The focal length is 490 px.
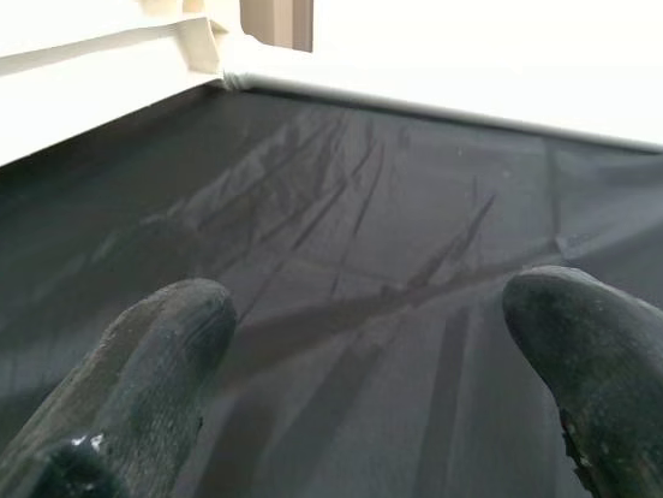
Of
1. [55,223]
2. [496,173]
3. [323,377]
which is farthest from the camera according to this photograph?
[496,173]

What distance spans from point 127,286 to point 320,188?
0.439 feet

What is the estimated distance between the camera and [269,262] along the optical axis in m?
0.236

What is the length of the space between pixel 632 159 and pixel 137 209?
0.367 meters

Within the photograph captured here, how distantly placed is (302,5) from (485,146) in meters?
0.268

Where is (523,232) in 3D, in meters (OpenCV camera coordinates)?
(0.109, -0.009, 0.276)

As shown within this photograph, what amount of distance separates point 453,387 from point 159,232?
164mm

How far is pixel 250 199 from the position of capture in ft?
0.947

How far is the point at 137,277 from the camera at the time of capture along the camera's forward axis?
0.223 meters

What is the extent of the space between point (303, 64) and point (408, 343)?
0.328m

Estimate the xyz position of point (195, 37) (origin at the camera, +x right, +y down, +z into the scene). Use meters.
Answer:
(-0.107, -0.165, 0.377)

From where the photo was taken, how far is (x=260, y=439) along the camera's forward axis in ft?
0.513

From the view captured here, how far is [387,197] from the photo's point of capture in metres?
0.301

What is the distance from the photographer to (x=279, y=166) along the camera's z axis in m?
0.328

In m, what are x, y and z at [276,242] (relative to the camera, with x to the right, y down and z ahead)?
(-0.028, -0.003, 0.251)

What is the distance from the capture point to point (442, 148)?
380 mm

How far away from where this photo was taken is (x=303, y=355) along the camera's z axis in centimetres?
18.7

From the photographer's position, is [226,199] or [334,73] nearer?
[226,199]

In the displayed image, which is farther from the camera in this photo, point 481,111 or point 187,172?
point 481,111

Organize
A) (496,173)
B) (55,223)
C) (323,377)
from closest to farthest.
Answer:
(323,377), (55,223), (496,173)

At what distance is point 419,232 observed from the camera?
26.8 cm

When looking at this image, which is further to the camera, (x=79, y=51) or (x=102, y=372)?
(x=79, y=51)

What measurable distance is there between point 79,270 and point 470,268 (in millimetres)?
186
